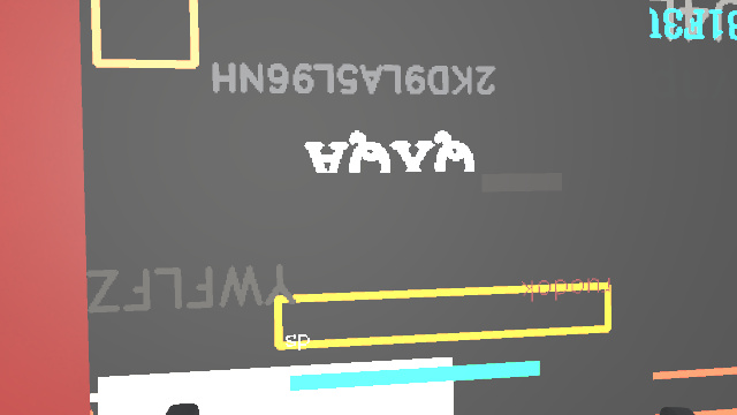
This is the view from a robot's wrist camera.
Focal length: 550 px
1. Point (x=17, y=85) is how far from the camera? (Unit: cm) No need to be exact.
11 centimetres
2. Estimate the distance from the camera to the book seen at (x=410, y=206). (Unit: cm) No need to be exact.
10 centimetres
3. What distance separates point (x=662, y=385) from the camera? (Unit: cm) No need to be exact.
10 centimetres
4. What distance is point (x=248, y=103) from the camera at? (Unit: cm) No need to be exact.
9 centimetres
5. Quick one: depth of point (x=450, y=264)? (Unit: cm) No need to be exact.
10 centimetres
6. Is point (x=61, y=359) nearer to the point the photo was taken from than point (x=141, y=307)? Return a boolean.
false
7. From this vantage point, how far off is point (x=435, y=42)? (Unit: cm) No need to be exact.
10 centimetres
